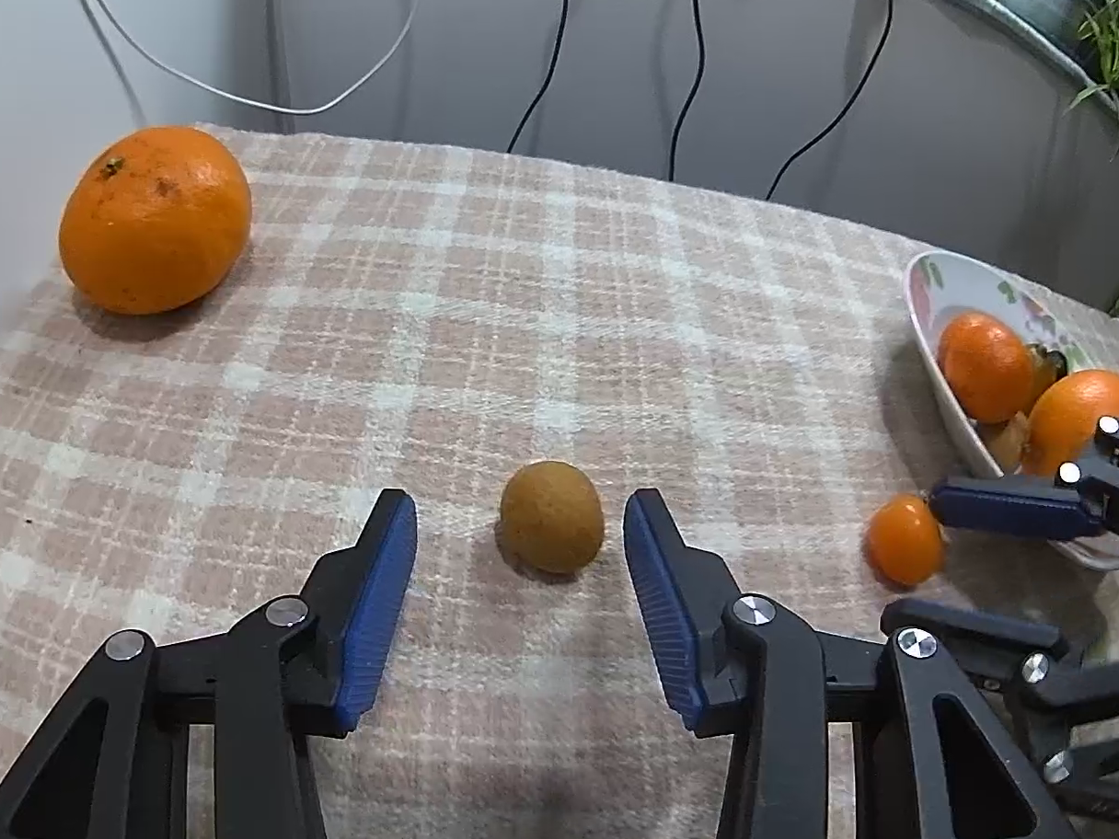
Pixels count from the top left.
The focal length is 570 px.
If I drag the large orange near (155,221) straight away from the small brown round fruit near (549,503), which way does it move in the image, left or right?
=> Left.
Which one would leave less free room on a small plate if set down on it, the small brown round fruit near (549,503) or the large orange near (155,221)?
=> The large orange.
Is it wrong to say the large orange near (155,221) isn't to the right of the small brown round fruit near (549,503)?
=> No.
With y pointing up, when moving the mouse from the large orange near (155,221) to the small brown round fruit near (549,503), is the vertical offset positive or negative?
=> Negative.
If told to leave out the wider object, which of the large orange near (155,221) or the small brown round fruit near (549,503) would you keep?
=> The small brown round fruit.
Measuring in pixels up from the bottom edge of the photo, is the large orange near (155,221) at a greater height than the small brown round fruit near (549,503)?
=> Yes.
